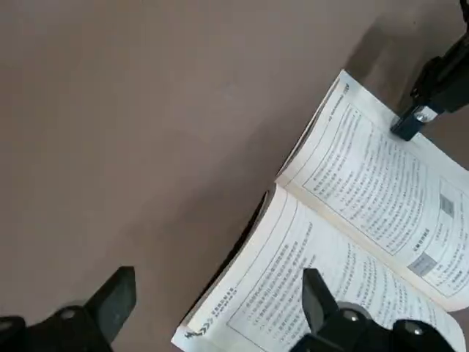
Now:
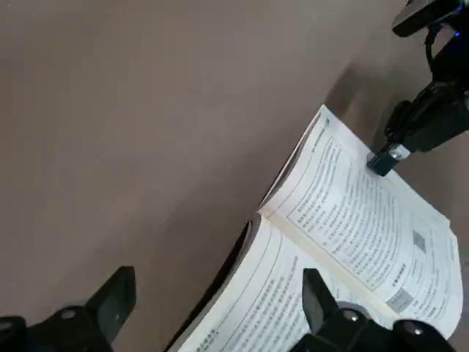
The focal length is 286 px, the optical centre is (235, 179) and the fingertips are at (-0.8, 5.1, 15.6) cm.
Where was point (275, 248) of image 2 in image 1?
[290, 215]
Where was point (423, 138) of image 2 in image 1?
[450, 97]
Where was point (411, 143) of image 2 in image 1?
[438, 103]
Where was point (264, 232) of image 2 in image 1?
[279, 200]
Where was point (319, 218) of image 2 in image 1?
[335, 186]
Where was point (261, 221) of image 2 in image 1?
[275, 191]
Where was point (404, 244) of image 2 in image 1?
[429, 209]
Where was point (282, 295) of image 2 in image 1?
[296, 258]
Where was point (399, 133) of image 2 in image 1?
[425, 94]
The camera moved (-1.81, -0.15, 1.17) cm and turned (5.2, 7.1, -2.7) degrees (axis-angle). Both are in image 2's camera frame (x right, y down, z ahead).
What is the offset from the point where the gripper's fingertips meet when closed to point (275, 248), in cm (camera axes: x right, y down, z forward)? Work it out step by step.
Same point in image 1: (290, 215)
Lens distortion: small
Corrected for the turn = (290, 215) rotated by (-5.2, -7.1, 2.7) degrees = (252, 243)
Parallax in x = 252 − 275 = -23 px
Pixels from centre = 252 − 235 = 17 px
Depth = (focal length × move right − pixels from centre × move ahead) ÷ parallax = (286 × (-1.81) − 17 × 1.17) ÷ (-23) = (-517.66 − 19.89) ÷ (-23) = -537.55 ÷ (-23) = 23.4 cm
Right of the camera = (x − centre x) × depth ÷ focal length = (275 − 235) × 23.4 ÷ 286 = 3.3 cm
Down from the camera = (y − centre y) × depth ÷ focal length = (248 − 179) × 23.4 ÷ 286 = 5.6 cm
From the fingertips = (right, down, depth) − fingertips = (3.3, 5.6, 23.4) − (-0.8, 5.1, 15.6) = (4.1, 0.5, 7.8) cm
Would the fingertips close on that exact spot? no
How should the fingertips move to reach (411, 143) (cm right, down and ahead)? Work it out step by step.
Same point in image 1: (438, 103)
Lens distortion: small
Corrected for the turn = (438, 103) rotated by (-5.2, -7.1, 2.7) degrees = (388, 143)
Parallax in x = 388 − 411 = -23 px
Pixels from centre = 388 − 235 = 153 px
Depth = (focal length × move right − pixels from centre × move ahead) ÷ parallax = (286 × (-1.81) − 153 × 1.17) ÷ (-23) = (-517.66 − 179.01) ÷ (-23) = -696.67 ÷ (-23) = 30.3 cm
Right of the camera ≈ 18.9 cm
Down from the camera ≈ -3.9 cm
From the fingertips = (right, down, depth) − fingertips = (18.9, -3.9, 30.3) − (-0.8, 5.1, 15.6) = (19.7, -9.0, 14.7) cm
Would the fingertips close on that exact spot? no
